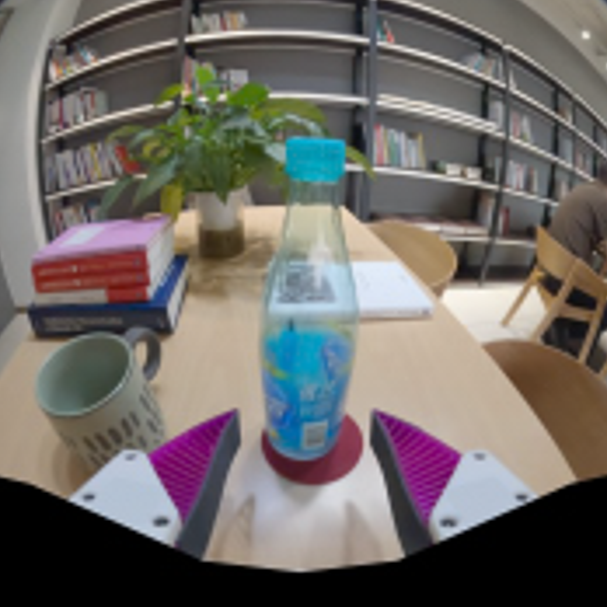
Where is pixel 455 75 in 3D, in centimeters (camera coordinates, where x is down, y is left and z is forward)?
(-161.5, -109.0, 148.1)

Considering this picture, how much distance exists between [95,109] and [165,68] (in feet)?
1.713

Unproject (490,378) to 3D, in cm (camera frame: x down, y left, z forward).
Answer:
(9.1, -22.2, 30.6)

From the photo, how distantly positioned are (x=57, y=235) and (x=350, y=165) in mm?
2090

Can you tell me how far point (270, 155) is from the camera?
1.307 feet

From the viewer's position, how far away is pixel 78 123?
1.248 meters

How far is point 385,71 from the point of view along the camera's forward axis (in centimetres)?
151.5

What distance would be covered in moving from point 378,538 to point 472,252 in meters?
2.625

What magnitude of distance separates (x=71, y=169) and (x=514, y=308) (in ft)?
9.800

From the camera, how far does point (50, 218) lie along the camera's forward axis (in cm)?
153.4

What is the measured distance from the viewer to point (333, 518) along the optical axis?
0.598 ft

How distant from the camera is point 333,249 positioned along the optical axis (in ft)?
0.501

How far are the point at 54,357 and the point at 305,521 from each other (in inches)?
9.35

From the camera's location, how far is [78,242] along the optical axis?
13.29 inches

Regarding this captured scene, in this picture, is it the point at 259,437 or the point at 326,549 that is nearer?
the point at 326,549

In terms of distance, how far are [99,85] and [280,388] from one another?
232.4 cm

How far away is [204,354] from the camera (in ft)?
1.115

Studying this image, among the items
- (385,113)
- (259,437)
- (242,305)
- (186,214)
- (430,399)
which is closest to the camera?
(259,437)

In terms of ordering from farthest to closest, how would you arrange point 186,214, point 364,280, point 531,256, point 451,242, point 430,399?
1. point 531,256
2. point 451,242
3. point 186,214
4. point 364,280
5. point 430,399

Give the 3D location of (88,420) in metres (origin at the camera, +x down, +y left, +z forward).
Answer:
(0.076, 0.137, 0.147)

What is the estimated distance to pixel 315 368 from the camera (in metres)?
0.171

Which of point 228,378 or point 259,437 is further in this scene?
point 228,378
